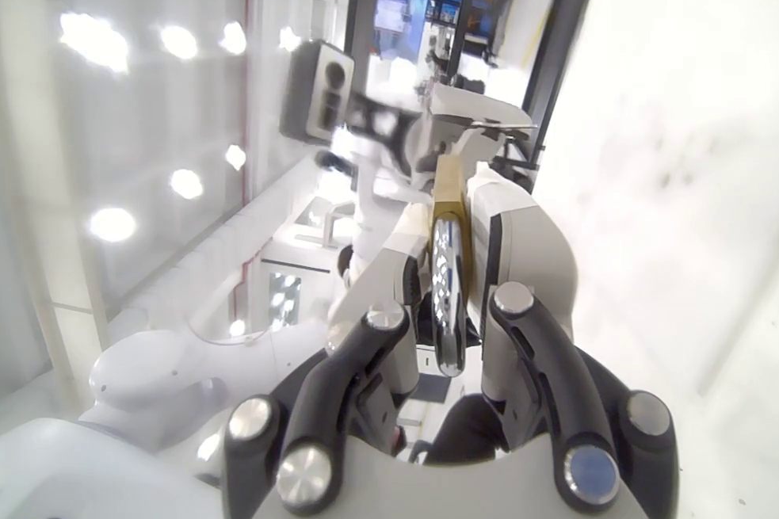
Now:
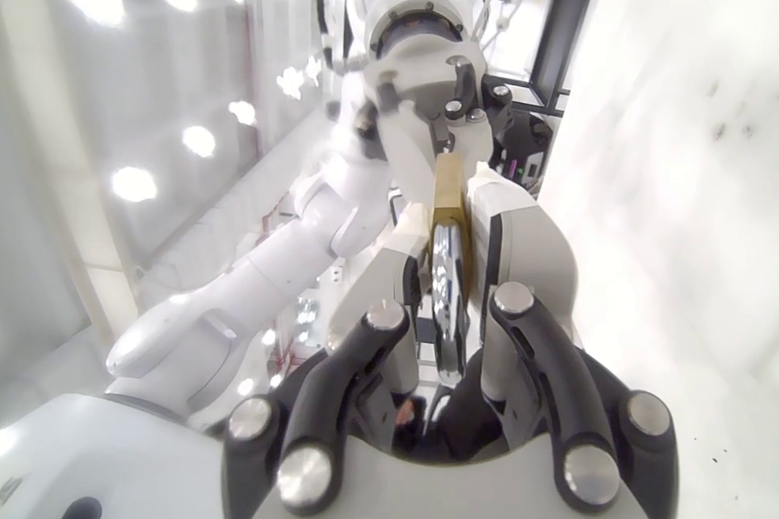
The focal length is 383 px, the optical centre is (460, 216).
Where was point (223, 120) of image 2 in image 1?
[212, 164]
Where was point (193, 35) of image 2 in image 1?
[190, 82]
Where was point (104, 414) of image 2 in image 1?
[76, 439]
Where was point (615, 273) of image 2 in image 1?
[584, 310]
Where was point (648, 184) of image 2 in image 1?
[611, 226]
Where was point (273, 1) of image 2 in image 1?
[272, 56]
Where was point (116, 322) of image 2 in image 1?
[79, 367]
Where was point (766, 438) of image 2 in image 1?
[714, 452]
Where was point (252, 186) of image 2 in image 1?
[235, 231]
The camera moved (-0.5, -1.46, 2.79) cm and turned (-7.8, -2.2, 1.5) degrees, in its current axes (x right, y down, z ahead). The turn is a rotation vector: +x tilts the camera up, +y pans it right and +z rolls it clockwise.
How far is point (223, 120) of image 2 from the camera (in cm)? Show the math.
Match in image 1: (212, 164)
Lens distortion: small
With the camera's turn undone = (212, 164) rotated by (7.8, 2.2, -1.5) degrees = (224, 118)
Shift in y = 118 − 120 = -2 px, too small to triangulate
Depth by eye ≈ 469.1 cm
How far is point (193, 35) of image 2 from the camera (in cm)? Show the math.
Match in image 1: (190, 82)
Lens distortion: too large to triangulate
Depth by eye ≈ 402.0 cm
